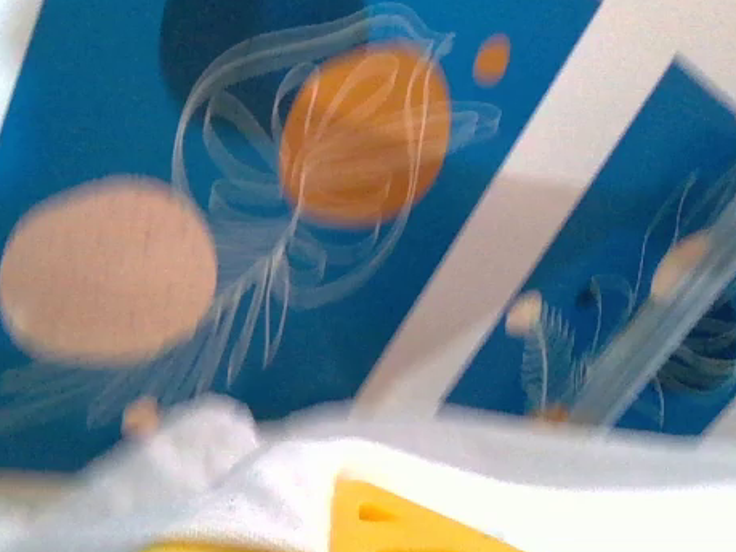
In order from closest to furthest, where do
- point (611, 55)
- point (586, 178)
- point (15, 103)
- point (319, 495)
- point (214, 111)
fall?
point (319, 495) → point (15, 103) → point (214, 111) → point (611, 55) → point (586, 178)

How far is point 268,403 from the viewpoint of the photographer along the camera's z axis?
645 millimetres

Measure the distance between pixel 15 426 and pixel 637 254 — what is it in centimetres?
70.6

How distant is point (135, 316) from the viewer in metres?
0.52

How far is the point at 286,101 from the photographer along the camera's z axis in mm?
483

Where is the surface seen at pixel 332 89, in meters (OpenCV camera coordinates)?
(-0.028, -0.147, 0.495)

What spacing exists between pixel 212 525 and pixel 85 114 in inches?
16.25

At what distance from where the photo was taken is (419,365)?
719mm

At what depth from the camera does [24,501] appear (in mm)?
569

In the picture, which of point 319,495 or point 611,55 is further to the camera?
point 611,55

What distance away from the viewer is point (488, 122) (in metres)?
0.58

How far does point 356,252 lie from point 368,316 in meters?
0.08

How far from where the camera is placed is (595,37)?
588mm

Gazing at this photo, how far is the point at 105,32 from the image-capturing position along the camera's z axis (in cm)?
40.0

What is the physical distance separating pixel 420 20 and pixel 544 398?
562 millimetres

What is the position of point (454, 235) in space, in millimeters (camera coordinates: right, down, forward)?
(85, -41, 637)

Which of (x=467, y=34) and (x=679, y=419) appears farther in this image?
(x=679, y=419)

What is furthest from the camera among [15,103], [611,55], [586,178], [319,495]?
[586,178]

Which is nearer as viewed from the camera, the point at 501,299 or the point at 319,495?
the point at 319,495

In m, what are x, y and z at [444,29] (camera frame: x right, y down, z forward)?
(0.061, -0.198, 0.513)

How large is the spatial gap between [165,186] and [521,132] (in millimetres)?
335

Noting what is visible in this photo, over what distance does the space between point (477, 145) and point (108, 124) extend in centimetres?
32.5

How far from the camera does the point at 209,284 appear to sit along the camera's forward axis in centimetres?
53.7
